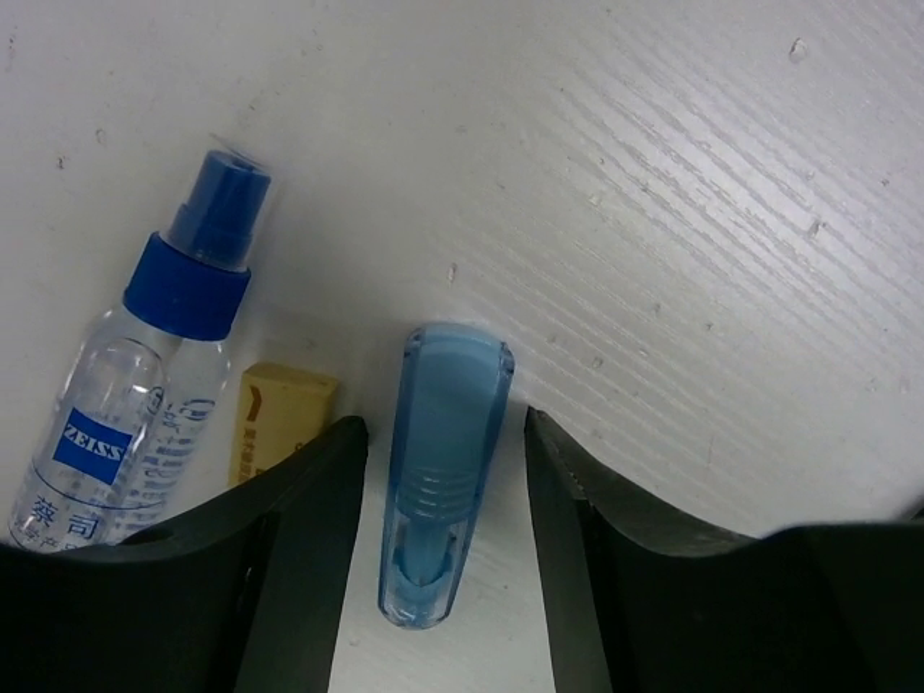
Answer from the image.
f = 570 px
<question>Set the gripper width for the short blue marker at column 441, row 478: how wide is it?
(a) 11.5 centimetres
(b) 5.3 centimetres
(c) 2.4 centimetres
(d) 25.1 centimetres</question>
<answer>(c)</answer>
<question>In the real world, how long is the short blue marker at column 441, row 478?
(a) 8.2 centimetres
(b) 16.8 centimetres</question>
<answer>(a)</answer>
<question>How far off is the blue cap at column 188, row 286 from the small yellow eraser at column 267, row 419?
(a) 2.6 centimetres
(b) 3.7 centimetres</question>
<answer>(b)</answer>
<question>Out of the blue cap at column 188, row 286 and the short blue marker at column 441, row 478, which is closer in?
(a) the blue cap
(b) the short blue marker</question>
<answer>(a)</answer>
